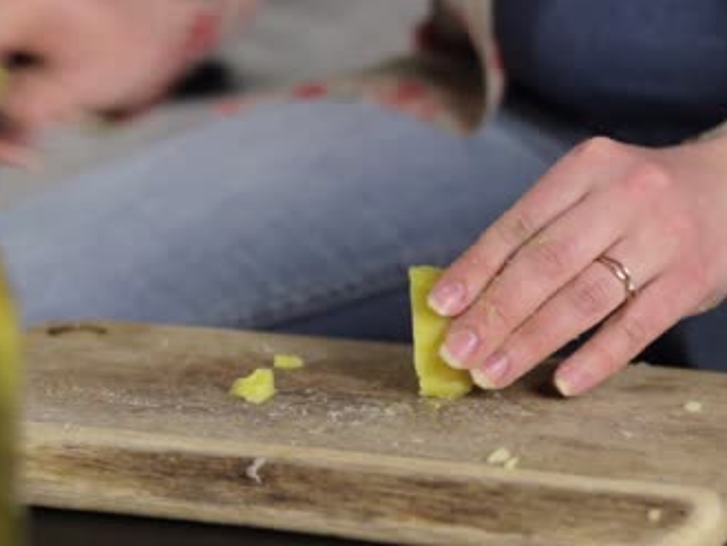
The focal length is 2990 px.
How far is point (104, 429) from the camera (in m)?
1.10
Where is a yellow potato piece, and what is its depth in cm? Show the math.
Location: (432, 341)
Edges: (416, 268), (445, 396)
Size in the image = √((445 - 416)² + (396 - 268)²) = 131 px
Actual size ≈ 5.0 cm
Distance = focal length · actual size / size in the image = 2990 · 5.0 / 131 = 114.1 cm
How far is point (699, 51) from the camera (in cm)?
138.3
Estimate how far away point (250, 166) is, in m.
1.47
